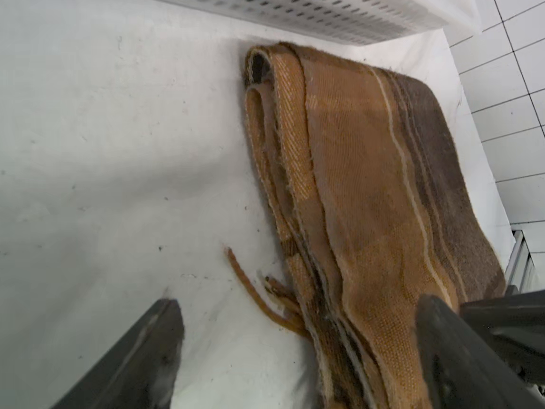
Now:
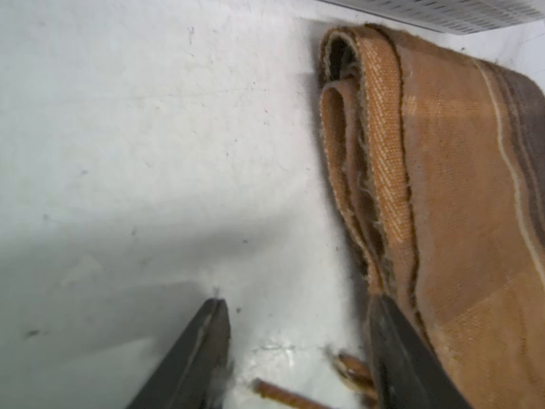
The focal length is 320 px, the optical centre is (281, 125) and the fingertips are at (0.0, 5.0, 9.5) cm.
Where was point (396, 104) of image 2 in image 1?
[301, 101]
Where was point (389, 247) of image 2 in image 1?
[297, 202]
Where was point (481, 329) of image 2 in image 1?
[369, 261]
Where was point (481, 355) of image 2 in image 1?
[367, 278]
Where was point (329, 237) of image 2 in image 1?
[239, 199]
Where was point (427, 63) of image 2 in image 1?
[326, 71]
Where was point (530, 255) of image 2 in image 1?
[413, 210]
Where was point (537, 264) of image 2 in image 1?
[418, 217]
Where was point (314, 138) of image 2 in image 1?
[239, 126]
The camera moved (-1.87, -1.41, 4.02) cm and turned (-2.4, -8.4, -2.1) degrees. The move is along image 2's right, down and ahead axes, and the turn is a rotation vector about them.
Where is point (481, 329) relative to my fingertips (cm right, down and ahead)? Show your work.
Match in image 1: (369, 261)
Lens distortion: small
With the camera's turn undone = (369, 261) rotated by (2.4, 8.4, 2.1) degrees = (415, 256)
Shift in y = 256 − 329 = -73 px
Pixels from centre = 256 − 125 = 131 px
Depth = (focal length × move down − pixels from centre × move ahead) ÷ shift = (320 × (-1.41) − 131 × 4.02) ÷ (-73) = (-451.2 − 526.62) ÷ (-73) = -977.82 ÷ (-73) = 13.4 cm
Right of the camera ≈ 8.4 cm
Down from the camera ≈ 8.0 cm
Offset = (right, down, depth) − fingertips = (8.4, 8.0, 13.4) − (0.0, 5.0, 9.5) = (8.4, 3.0, 3.9) cm
Would the fingertips close on that exact spot? no
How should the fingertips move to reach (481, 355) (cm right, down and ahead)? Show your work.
Match in image 1: (367, 278)
Lens distortion: small
With the camera's turn undone = (367, 278) rotated by (2.4, 8.4, 2.1) degrees = (412, 273)
Shift in y = 273 − 355 = -82 px
Pixels from centre = 273 − 125 = 148 px
Depth = (focal length × move down − pixels from centre × move ahead) ÷ shift = (320 × (-1.41) − 148 × 4.02) ÷ (-82) = (-451.2 − 594.96) ÷ (-82) = -1046.16 ÷ (-82) = 12.8 cm
Right of the camera ≈ 8.0 cm
Down from the camera ≈ 8.6 cm
Offset = (right, down, depth) − fingertips = (8.0, 8.6, 12.8) − (0.0, 5.0, 9.5) = (8.0, 3.6, 3.3) cm
Would the fingertips close on that exact spot? no
